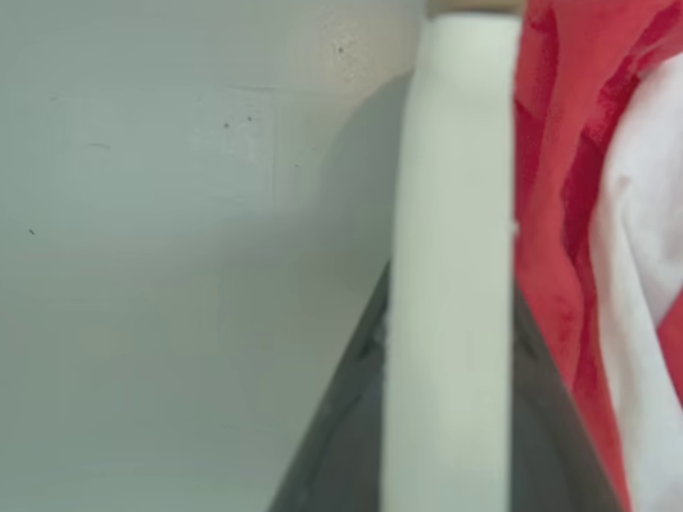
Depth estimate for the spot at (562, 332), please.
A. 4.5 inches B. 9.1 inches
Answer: A.
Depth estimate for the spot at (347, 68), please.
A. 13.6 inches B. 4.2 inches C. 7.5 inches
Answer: C.
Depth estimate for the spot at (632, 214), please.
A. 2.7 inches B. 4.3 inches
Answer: B.
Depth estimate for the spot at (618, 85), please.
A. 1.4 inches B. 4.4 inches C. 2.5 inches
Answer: B.
